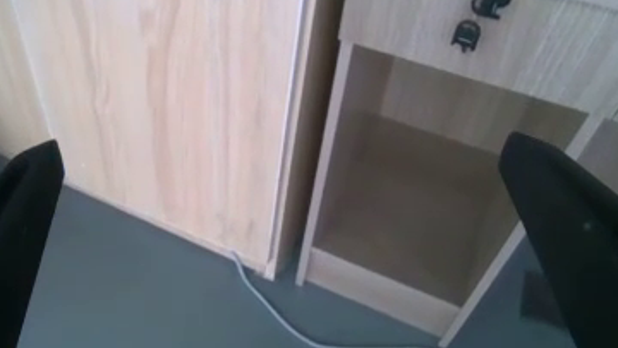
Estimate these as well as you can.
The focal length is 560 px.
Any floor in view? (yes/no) yes
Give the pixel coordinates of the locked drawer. <484, 16>
